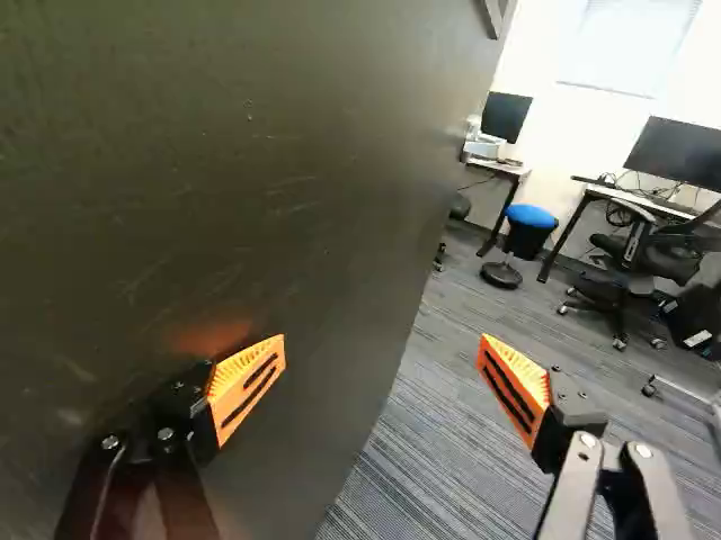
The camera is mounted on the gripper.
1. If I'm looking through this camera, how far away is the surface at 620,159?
Its depth is about 212.5 cm.
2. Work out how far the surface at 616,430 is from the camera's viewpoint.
116.7 cm, roughly.
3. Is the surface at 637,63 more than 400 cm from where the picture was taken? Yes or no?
No.
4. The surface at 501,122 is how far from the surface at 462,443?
Around 251.7 cm.
